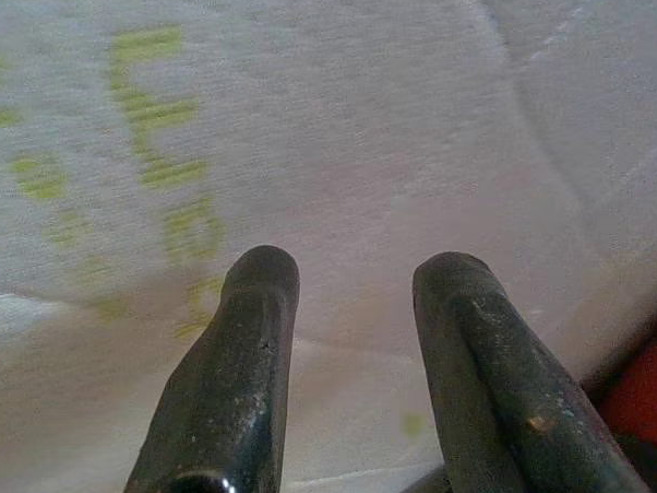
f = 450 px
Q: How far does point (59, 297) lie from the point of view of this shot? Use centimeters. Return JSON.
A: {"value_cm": 10.3}
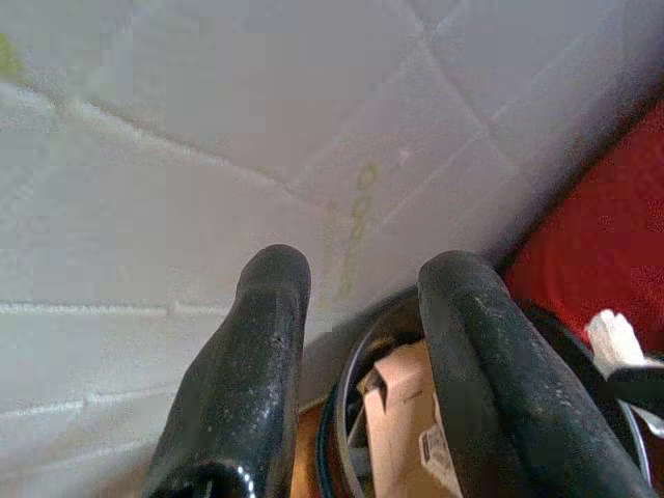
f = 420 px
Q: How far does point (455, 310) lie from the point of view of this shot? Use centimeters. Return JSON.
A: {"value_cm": 7.4}
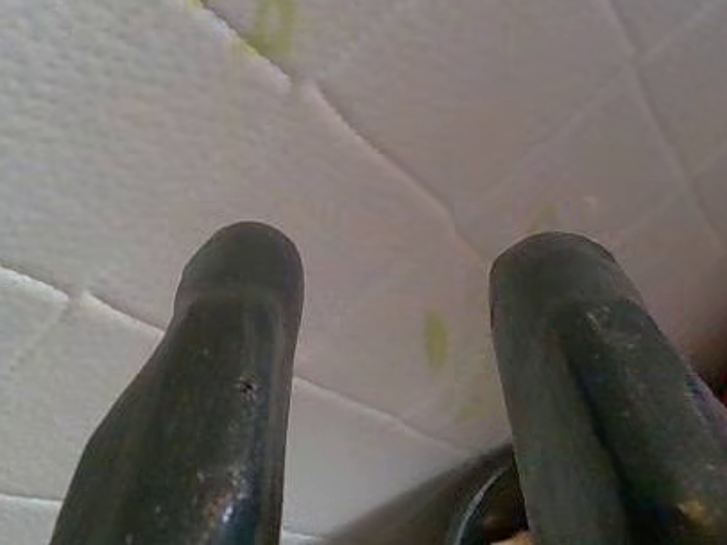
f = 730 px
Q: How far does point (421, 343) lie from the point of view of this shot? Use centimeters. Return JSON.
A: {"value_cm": 35.9}
